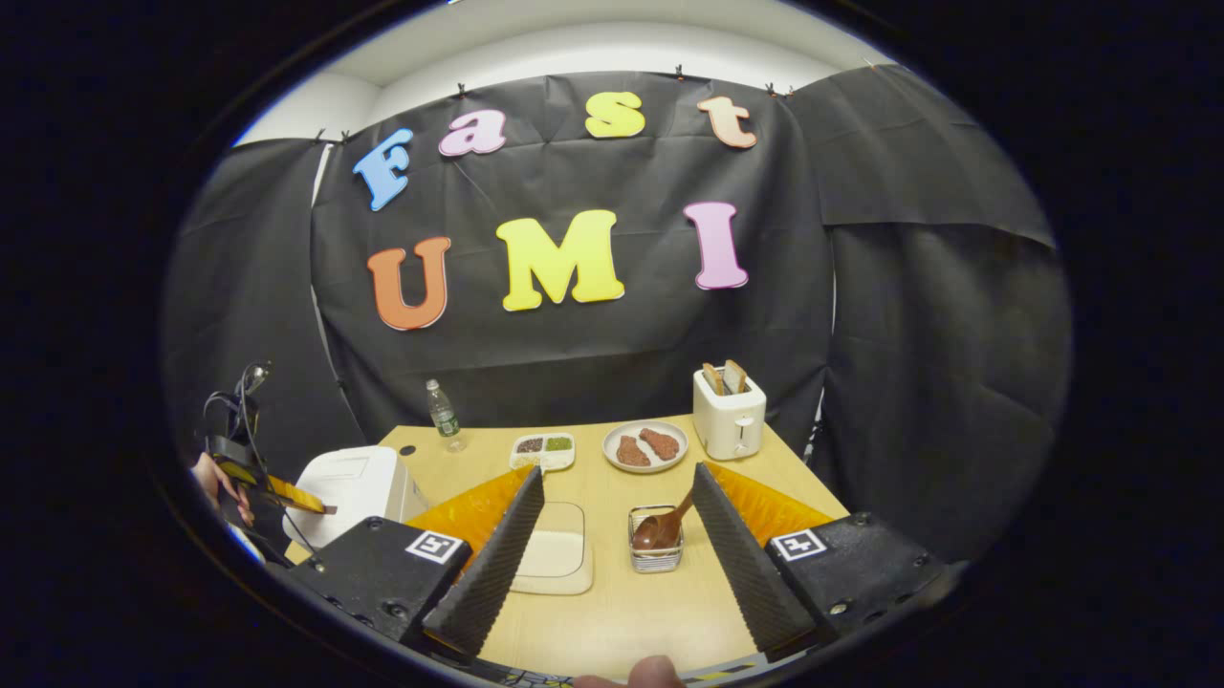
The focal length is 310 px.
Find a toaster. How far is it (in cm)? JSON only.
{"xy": [729, 417], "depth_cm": 57.7}
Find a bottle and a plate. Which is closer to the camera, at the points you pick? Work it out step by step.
Bottle: at (440, 404), depth: about 68.2 cm
Plate: at (631, 428), depth: about 77.3 cm
Comparison: 68.2 < 77.3
Closer: bottle
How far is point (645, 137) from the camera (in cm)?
78.6
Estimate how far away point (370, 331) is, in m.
0.788
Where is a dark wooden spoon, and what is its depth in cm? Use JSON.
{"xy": [656, 536], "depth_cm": 34.9}
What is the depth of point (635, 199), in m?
0.844
